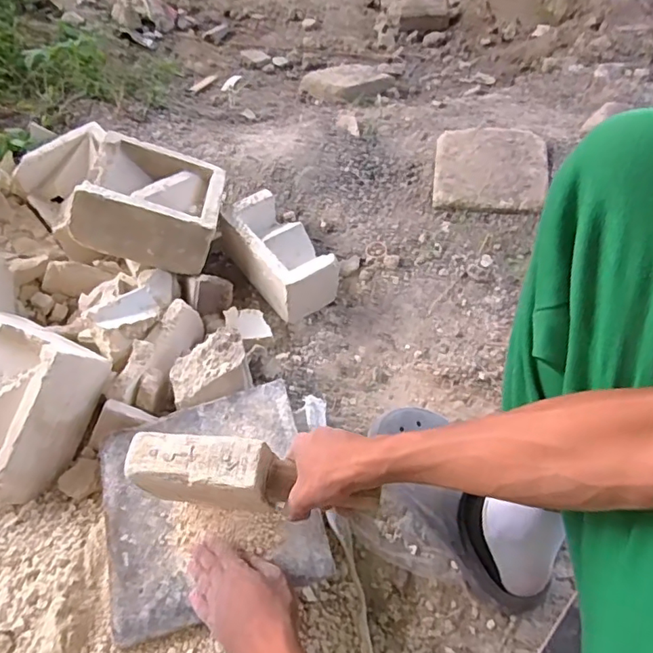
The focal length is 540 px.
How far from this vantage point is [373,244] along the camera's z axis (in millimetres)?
939

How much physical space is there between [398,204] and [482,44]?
0.999 m

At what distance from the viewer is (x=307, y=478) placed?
49.8 centimetres

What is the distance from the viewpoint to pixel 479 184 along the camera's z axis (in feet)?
3.154

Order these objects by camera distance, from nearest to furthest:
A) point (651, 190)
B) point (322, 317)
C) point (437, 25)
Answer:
point (651, 190) < point (322, 317) < point (437, 25)

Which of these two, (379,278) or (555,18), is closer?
(379,278)

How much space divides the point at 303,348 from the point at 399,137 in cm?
57.3

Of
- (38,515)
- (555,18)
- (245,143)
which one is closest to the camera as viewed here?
(38,515)

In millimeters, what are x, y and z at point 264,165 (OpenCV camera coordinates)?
(-120, -312, 1047)

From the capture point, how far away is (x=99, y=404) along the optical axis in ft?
2.397

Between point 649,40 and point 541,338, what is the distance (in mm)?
1270

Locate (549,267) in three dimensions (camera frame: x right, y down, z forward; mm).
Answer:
(175, -47, 423)

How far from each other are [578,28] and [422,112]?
563mm

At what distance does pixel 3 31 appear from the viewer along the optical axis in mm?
1223

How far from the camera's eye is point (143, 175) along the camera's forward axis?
0.878m

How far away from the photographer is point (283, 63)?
168.5 cm

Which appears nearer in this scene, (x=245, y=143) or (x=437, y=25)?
(x=245, y=143)

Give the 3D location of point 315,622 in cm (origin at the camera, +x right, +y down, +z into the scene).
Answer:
(-1.2, 32.3, 58.9)

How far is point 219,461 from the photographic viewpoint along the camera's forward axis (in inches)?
20.27

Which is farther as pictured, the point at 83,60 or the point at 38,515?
the point at 83,60

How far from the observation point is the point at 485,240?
93.3 cm

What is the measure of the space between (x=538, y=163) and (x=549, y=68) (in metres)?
0.528

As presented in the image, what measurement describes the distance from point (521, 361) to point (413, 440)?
136 mm
